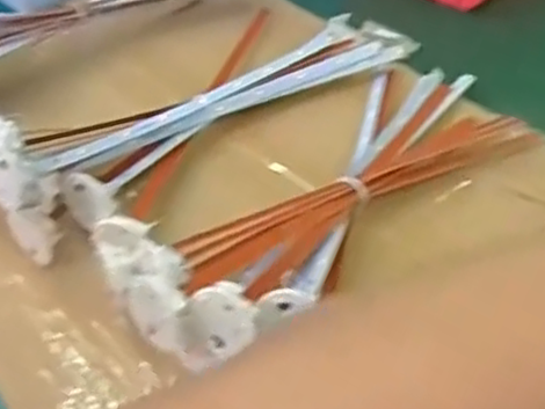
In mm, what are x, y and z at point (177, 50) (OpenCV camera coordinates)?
(-86, -139, 698)

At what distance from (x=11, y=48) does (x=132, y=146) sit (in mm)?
171

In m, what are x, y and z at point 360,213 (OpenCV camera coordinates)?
(0.053, 0.005, 0.483)

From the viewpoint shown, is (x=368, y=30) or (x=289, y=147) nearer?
(x=289, y=147)

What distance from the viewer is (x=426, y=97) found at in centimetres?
57.2

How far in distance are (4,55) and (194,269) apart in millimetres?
299

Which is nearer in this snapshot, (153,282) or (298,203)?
(153,282)

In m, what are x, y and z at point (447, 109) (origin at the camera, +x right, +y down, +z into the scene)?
(0.126, -0.069, 0.569)

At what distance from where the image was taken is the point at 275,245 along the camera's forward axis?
444 mm

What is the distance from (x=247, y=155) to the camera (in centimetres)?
55.3

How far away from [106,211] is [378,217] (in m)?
0.167

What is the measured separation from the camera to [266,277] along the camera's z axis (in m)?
0.416

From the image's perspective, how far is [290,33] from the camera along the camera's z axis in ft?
2.164

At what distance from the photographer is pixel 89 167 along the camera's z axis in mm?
500

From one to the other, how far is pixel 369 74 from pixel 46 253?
0.905 ft

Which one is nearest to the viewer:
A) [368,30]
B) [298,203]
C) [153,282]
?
[153,282]

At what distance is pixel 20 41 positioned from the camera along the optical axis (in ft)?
2.029

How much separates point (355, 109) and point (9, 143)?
0.254 m

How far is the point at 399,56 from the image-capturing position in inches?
23.69

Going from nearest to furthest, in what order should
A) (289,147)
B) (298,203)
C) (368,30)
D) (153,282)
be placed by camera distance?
(153,282), (298,203), (289,147), (368,30)

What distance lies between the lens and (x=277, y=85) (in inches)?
22.78

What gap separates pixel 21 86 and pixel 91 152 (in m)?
0.170

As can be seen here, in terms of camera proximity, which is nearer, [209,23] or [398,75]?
[398,75]
